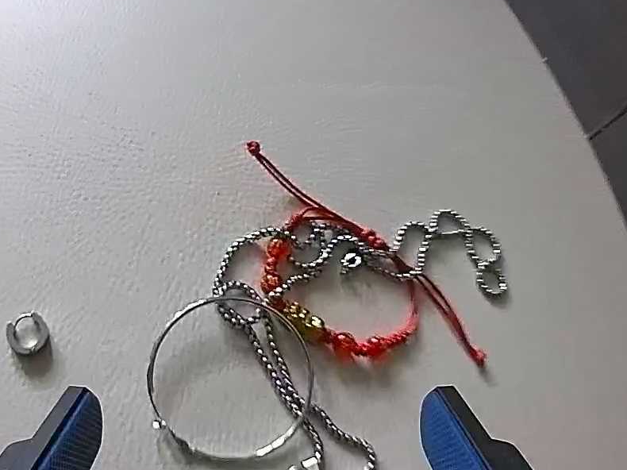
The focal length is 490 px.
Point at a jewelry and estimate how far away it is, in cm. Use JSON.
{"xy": [278, 372], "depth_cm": 14.7}
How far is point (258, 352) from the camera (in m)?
0.147
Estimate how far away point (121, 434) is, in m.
0.129
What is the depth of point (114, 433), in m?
0.129
